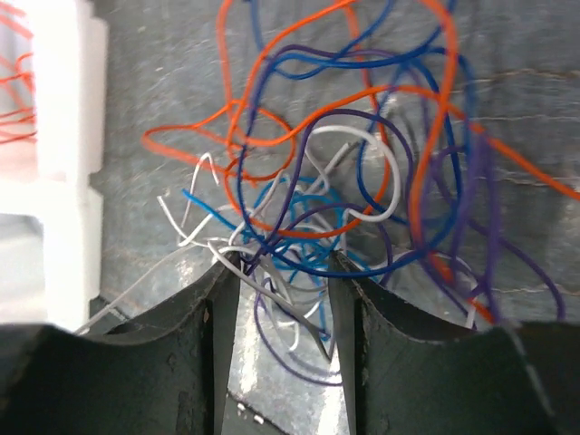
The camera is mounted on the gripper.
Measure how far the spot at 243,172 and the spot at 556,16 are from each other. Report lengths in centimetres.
13.5 cm
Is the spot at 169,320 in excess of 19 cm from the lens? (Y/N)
N
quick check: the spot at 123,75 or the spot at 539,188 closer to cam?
The spot at 539,188 is nearer.
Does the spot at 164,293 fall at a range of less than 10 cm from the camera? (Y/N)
N
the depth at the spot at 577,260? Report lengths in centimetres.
Close to 11.2 cm.
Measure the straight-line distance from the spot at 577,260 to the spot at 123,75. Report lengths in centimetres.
~24.8 cm
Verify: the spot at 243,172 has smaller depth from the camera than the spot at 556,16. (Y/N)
N
